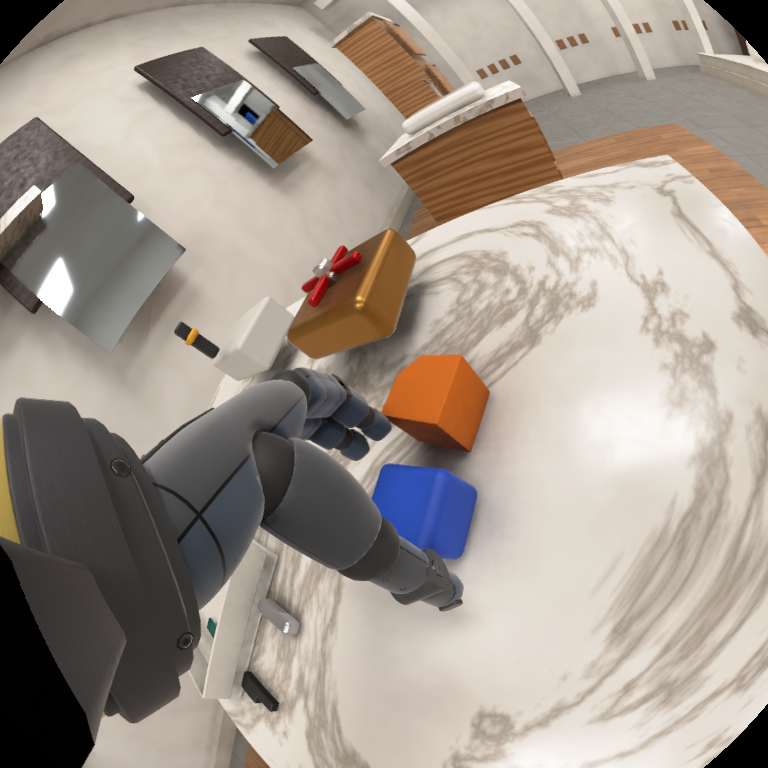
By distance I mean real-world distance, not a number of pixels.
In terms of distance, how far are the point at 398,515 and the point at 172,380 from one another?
60.90 inches

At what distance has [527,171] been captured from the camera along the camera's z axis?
46.16 inches

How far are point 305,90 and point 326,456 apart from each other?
3.920 metres

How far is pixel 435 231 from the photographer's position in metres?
0.371

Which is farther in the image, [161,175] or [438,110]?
[161,175]

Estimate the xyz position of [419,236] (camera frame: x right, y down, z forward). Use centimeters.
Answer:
(5.1, -21.1, 39.3)

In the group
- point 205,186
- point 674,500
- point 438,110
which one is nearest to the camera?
point 674,500

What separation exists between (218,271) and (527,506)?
6.068 feet

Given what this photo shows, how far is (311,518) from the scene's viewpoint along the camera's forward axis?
0.218 feet

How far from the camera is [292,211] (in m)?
1.929

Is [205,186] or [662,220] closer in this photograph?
[662,220]

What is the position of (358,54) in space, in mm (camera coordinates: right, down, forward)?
(-231, -2987, 1535)

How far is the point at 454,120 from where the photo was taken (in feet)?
3.378

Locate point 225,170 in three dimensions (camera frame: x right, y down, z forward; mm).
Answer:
(-1090, -1468, 1503)

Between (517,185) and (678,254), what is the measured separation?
157.9cm

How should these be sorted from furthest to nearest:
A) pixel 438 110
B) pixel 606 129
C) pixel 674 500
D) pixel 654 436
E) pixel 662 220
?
pixel 606 129 → pixel 438 110 → pixel 662 220 → pixel 654 436 → pixel 674 500

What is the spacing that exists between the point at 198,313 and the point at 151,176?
98.8 centimetres

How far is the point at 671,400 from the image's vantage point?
0.108 meters

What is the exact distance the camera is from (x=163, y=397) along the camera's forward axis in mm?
1208

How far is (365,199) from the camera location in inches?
102.52

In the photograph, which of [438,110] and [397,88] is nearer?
[438,110]

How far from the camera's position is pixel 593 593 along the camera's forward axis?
0.302 ft

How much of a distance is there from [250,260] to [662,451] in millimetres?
2005
